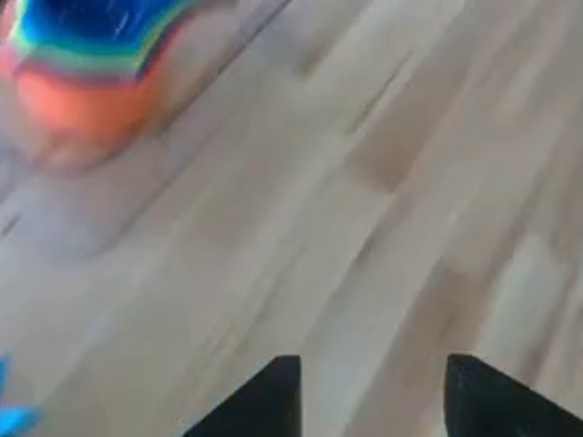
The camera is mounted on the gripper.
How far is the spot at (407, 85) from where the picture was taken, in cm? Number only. 47.6
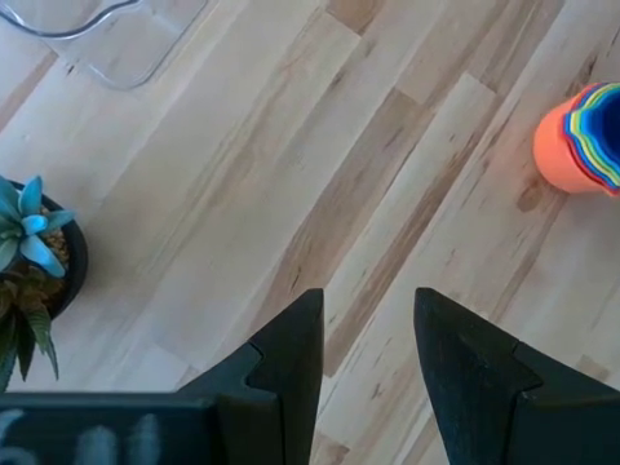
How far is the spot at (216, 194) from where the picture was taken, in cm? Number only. 33.4
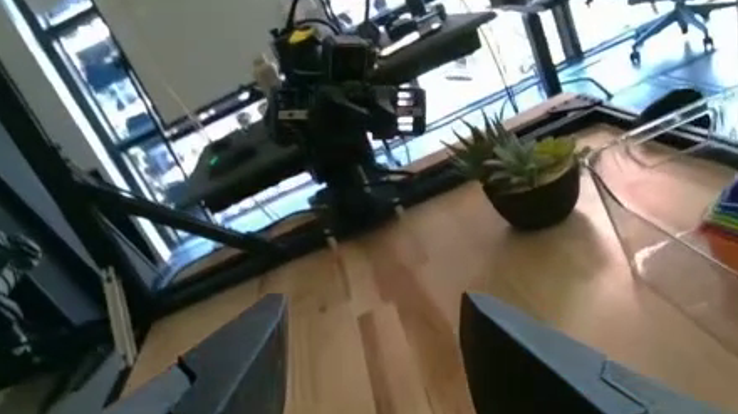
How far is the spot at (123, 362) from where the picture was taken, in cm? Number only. 72.1
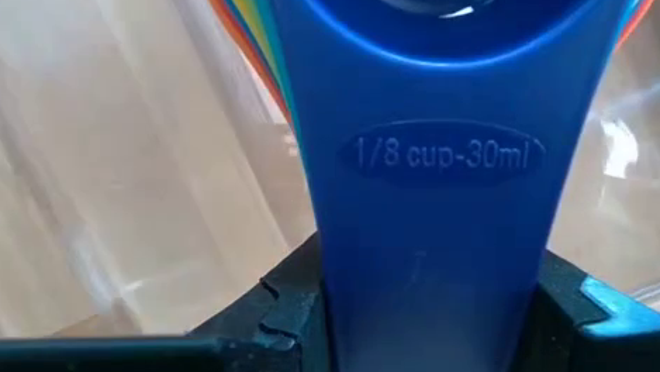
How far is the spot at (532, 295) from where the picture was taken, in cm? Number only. 7.1
